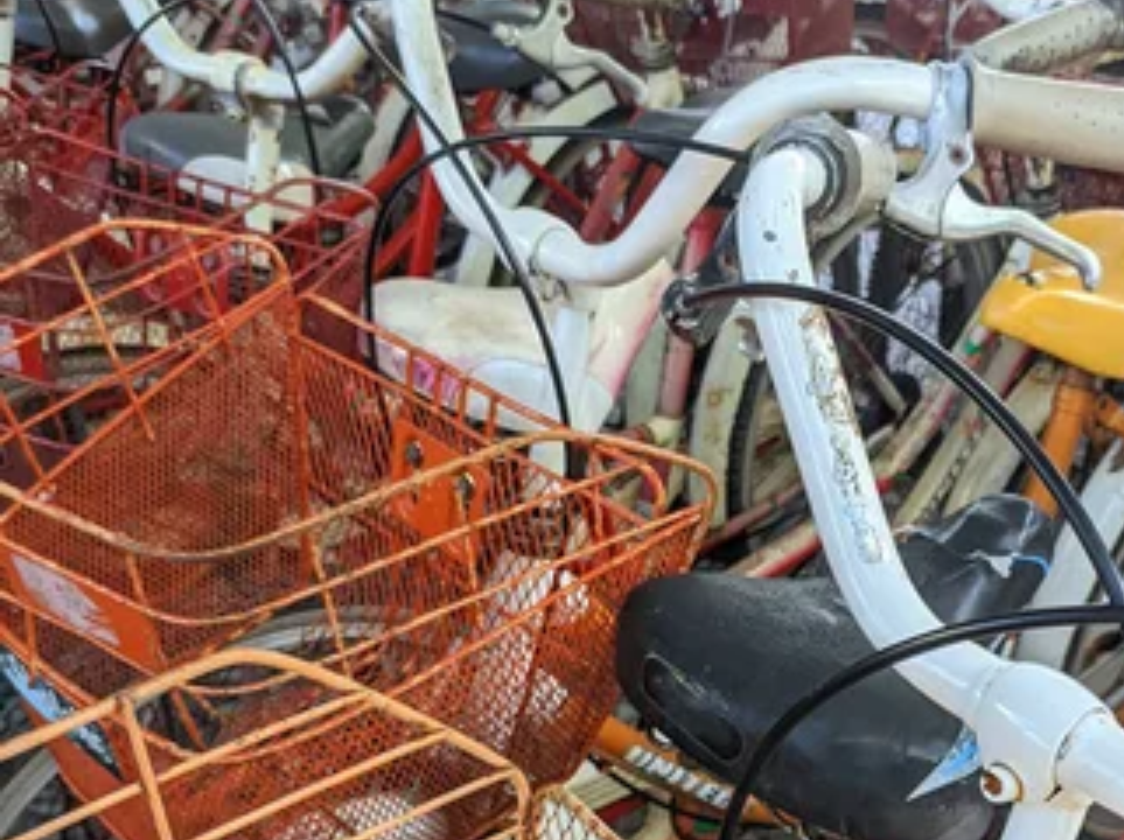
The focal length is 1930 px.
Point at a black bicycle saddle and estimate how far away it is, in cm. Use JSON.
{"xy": [810, 638], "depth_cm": 105.9}
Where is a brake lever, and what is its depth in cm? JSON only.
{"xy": [950, 197], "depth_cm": 91.5}
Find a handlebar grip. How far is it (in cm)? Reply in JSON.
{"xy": [1076, 124], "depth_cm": 94.6}
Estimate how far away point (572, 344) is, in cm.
135.3
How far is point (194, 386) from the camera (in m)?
1.338
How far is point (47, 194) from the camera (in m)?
1.734
